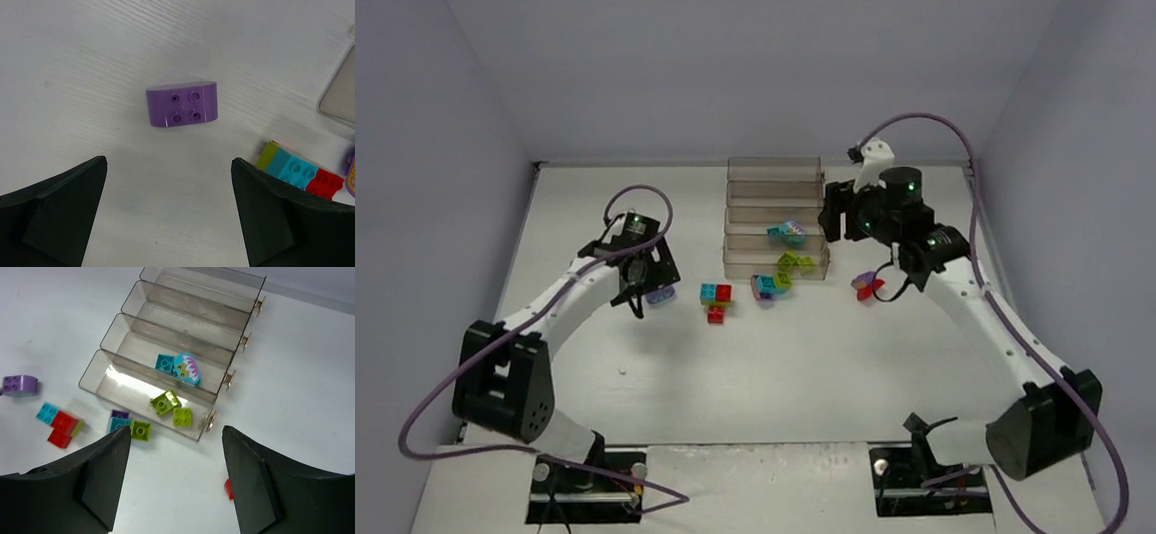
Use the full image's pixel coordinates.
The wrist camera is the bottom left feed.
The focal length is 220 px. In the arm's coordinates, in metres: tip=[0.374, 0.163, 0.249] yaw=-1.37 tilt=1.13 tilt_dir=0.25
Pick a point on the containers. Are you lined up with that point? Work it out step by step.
Containers: at (119, 380)
Spot straight below the gripper: (191, 449)
Gap right in the picture ≈ -0.139 m
Gap up in the picture ≈ 0.132 m
Picture right, in the arm's axes = (cos(yaw), sin(yaw)) = (cos(-1.37), sin(-1.37)) = (0.199, -0.980)
Picture up, in the arm's axes = (-sin(yaw), cos(yaw)) = (0.980, 0.199)
Move = gap right * picture right + gap up * picture up = -0.139 * (0.199, -0.980) + 0.132 * (0.980, 0.199) = (0.102, 0.162) m
New position = tip + move = (0.374, 0.163) + (0.102, 0.162) = (0.476, 0.325) m
Length of the move = sqrt(0.102^2 + 0.162^2) = 0.191 m
Lined up (within 0.02 m)? 0.191 >= 0.02, so no
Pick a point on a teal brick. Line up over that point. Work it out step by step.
Teal brick: at (163, 362)
Spot straight below the gripper: (191, 449)
Gap right in the picture ≈ -0.048 m
Gap up in the picture ≈ 0.158 m
Picture right, in the arm's axes = (cos(yaw), sin(yaw)) = (cos(-1.37), sin(-1.37)) = (0.199, -0.980)
Picture up, in the arm's axes = (-sin(yaw), cos(yaw)) = (0.980, 0.199)
Move = gap right * picture right + gap up * picture up = -0.048 * (0.199, -0.980) + 0.158 * (0.980, 0.199) = (0.145, 0.078) m
New position = tip + move = (0.374, 0.163) + (0.145, 0.078) = (0.519, 0.241) m
Length of the move = sqrt(0.145^2 + 0.078^2) = 0.165 m
Lined up already (within 0.02 m)? 0.165 >= 0.02, so no
